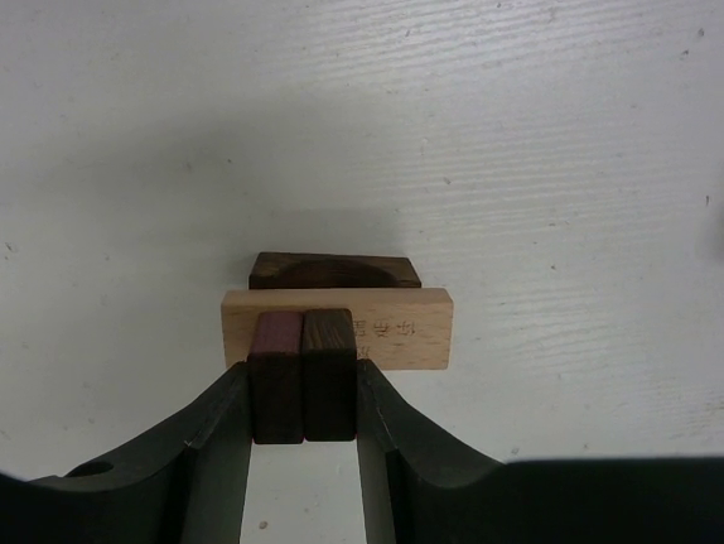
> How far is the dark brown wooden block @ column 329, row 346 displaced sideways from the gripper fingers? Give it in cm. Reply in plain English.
Lining my fingers up with the dark brown wooden block @ column 329, row 346 takes a sideways move of 0.7 cm right.
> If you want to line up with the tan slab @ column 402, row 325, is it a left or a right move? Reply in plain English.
To center on the tan slab @ column 402, row 325, the arm must translate right.
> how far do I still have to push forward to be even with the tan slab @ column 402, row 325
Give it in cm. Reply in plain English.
The gripper's remaining advance to be level with the tan slab @ column 402, row 325 is 1.8 cm.
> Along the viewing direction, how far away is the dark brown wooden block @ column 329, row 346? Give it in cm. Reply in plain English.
The z-distance from the camera to the dark brown wooden block @ column 329, row 346 is 13.4 cm.
